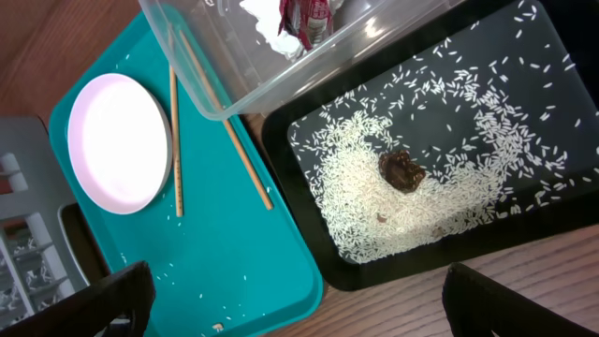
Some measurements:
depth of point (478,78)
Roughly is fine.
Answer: 26 centimeters
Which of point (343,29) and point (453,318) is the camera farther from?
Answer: Point (343,29)
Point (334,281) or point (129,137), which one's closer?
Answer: Point (334,281)
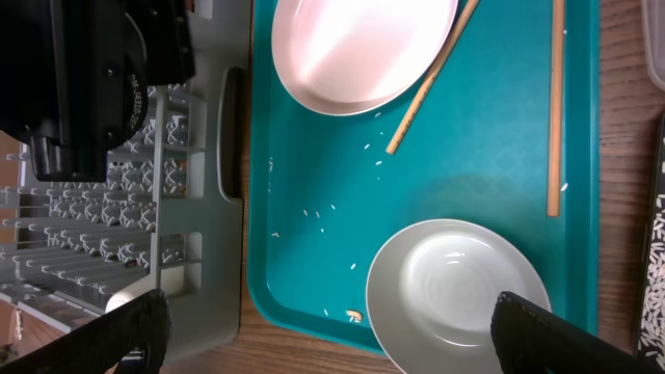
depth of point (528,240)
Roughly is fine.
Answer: 24 centimeters
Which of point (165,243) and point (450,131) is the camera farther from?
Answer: Point (165,243)
